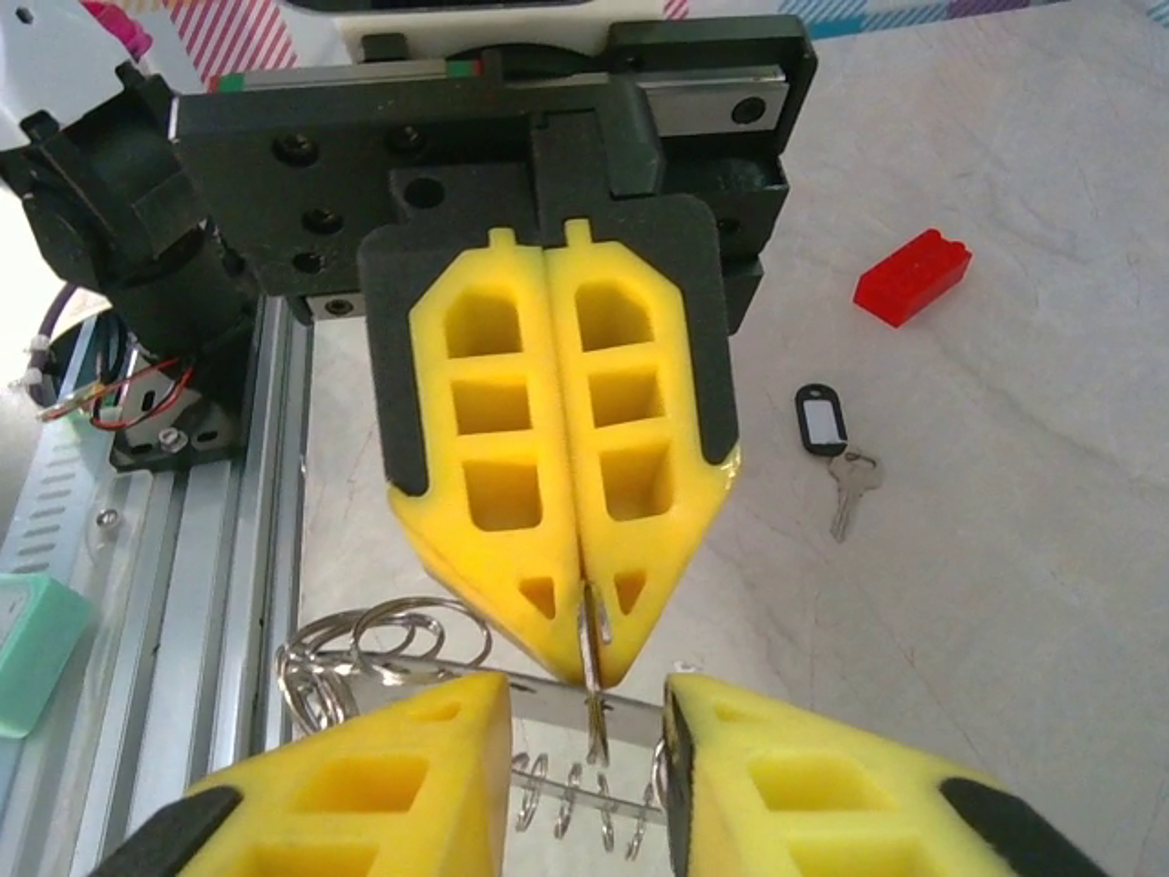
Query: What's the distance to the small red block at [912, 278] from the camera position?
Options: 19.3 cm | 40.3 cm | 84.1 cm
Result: 40.3 cm
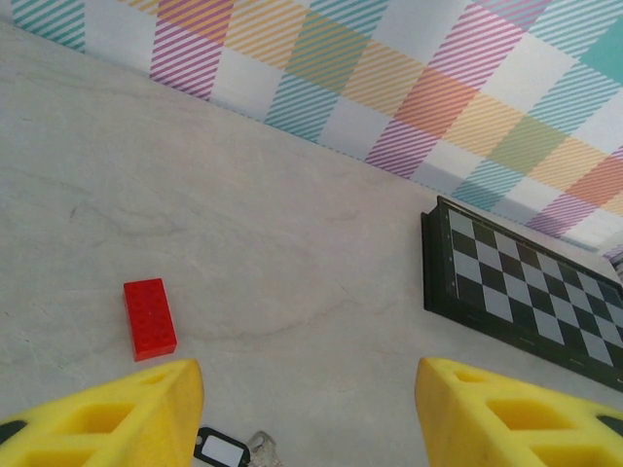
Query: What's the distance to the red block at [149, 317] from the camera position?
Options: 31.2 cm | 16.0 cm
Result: 31.2 cm
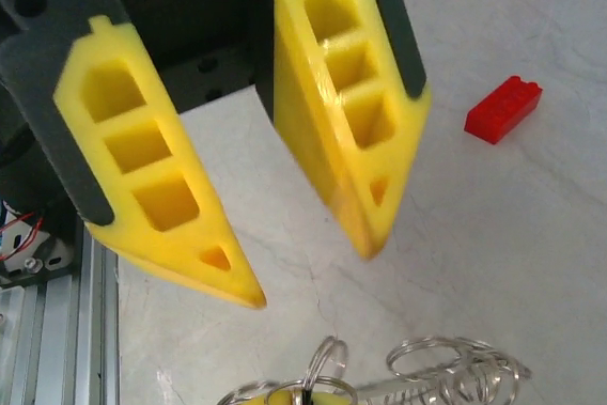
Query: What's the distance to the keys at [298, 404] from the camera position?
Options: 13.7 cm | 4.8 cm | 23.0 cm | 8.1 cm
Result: 8.1 cm
